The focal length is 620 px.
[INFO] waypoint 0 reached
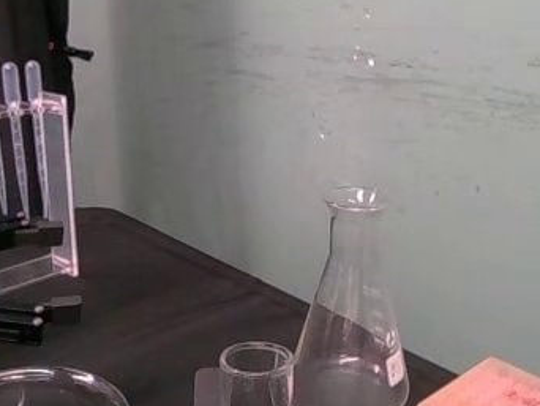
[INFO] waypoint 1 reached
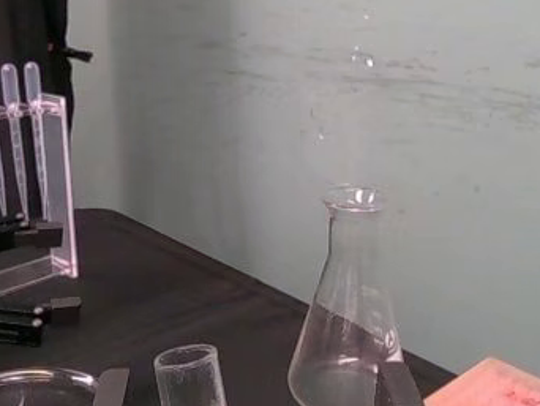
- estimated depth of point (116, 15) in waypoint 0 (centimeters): 123.3
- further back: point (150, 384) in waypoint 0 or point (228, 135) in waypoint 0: point (228, 135) in waypoint 0
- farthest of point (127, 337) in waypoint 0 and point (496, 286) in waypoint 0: point (496, 286) in waypoint 0
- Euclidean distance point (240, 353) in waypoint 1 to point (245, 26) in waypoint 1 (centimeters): 59.6
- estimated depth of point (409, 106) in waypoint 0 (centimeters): 77.7
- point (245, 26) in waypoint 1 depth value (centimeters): 95.7
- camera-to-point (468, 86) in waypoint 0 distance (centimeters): 71.5
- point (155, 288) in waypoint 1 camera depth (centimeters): 61.8
